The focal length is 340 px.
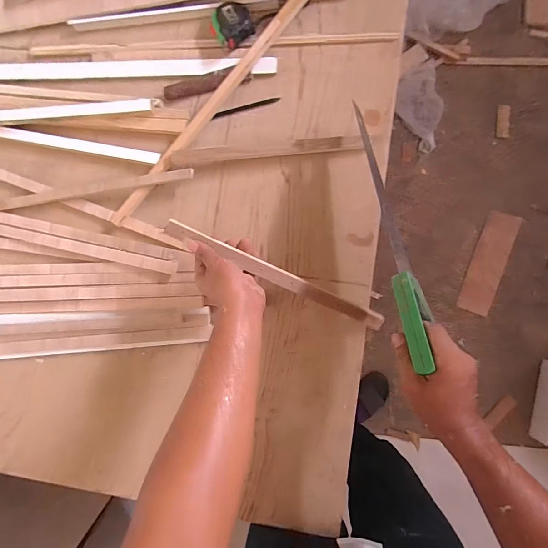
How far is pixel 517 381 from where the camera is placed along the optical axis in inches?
49.86

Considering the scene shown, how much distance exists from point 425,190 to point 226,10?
40.88 inches

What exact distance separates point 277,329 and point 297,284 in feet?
0.353

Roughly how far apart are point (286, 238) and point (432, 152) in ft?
3.560

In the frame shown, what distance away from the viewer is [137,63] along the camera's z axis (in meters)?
0.635

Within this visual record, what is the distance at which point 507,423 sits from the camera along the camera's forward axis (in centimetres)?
122.7

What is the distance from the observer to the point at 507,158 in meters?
1.325

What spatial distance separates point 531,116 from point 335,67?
1.123m

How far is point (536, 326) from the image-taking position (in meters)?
1.334

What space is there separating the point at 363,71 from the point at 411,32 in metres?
0.981

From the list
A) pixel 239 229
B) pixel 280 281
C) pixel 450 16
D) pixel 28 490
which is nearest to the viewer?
pixel 280 281

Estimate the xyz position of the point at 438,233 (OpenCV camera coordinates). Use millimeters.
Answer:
(657, -162, 1346)

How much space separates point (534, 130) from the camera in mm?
1292

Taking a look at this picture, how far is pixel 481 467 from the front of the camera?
355 millimetres

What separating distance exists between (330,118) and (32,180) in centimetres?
56.3

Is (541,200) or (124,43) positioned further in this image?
(541,200)

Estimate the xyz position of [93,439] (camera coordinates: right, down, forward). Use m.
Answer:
(-0.330, 0.303, 0.619)

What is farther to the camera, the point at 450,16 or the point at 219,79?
the point at 450,16

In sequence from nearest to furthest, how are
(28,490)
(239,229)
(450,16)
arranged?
(239,229) → (28,490) → (450,16)

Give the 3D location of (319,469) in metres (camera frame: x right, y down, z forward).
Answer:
(0.077, 0.330, 0.571)

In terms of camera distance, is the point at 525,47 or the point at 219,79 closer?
the point at 219,79

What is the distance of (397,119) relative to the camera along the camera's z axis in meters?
1.328

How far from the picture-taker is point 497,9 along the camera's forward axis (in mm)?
1314
